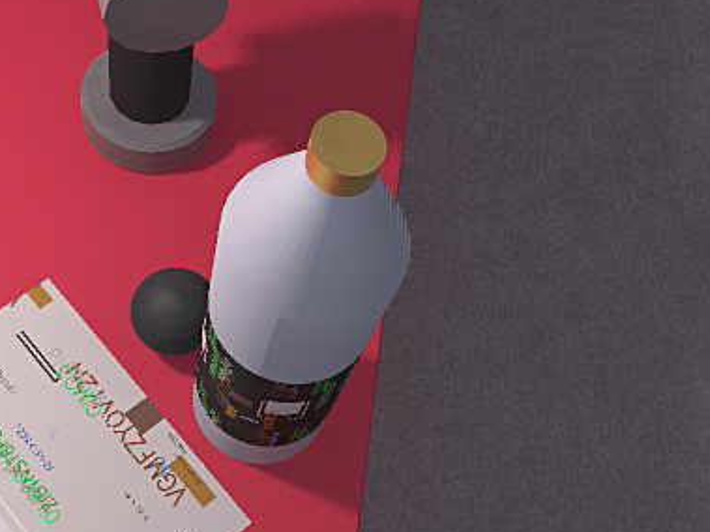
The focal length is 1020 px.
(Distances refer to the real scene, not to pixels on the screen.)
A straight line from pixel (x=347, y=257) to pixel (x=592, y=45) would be 1.370 m long.
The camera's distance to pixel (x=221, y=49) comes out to 0.783 m.
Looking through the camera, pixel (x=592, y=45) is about 1.685 m away.
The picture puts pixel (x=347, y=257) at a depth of 0.425 m.
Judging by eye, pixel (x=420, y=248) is 1.454 m from the camera.
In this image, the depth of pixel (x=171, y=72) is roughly 0.655 m.
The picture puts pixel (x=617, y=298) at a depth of 1.481 m.
